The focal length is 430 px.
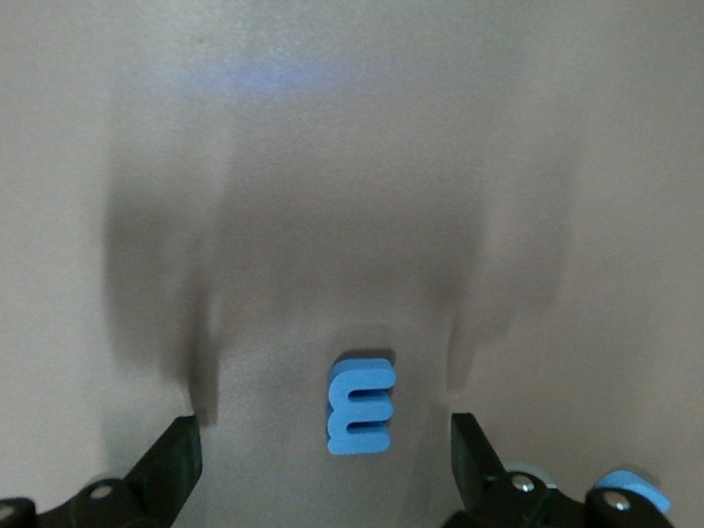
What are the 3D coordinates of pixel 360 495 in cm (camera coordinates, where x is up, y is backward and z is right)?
(-9.6, -17.6, 0.2)

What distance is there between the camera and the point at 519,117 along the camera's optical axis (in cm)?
13.8

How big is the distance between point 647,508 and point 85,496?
0.423 ft

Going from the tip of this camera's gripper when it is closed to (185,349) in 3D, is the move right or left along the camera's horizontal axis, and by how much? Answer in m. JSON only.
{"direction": "left", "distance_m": 0.047}

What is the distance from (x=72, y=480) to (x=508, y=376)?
169 mm

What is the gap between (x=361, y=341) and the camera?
155 millimetres

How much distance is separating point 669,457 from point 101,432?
0.242 m

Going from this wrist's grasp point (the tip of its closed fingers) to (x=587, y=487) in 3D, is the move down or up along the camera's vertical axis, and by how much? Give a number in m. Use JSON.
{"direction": "down", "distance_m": 0.042}

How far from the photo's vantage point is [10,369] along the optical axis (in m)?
0.140

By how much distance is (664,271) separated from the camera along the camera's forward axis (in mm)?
164

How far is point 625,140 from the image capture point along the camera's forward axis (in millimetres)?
146

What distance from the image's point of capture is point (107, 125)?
12.2 centimetres

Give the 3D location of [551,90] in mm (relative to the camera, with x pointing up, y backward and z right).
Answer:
(57, -137, 64)

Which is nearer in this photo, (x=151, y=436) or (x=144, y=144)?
(x=144, y=144)

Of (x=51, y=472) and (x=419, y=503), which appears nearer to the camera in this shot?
(x=51, y=472)

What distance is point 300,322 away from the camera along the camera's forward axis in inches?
5.88

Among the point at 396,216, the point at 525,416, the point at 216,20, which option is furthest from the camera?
the point at 525,416

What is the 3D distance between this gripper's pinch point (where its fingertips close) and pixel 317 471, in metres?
0.024

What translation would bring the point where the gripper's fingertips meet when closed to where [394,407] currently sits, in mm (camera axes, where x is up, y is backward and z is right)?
(4, -2, 26)

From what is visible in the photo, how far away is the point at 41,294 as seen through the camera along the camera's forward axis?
13.4 cm

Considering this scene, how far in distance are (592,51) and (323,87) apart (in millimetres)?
87

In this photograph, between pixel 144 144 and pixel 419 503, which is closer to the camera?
pixel 144 144

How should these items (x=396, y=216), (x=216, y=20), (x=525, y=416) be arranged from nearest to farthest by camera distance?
(x=216, y=20), (x=396, y=216), (x=525, y=416)

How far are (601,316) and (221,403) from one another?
14.9cm

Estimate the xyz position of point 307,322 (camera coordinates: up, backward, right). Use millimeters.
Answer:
(-20, -150, -16)

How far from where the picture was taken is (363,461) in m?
0.171

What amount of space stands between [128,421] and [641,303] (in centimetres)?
20.0
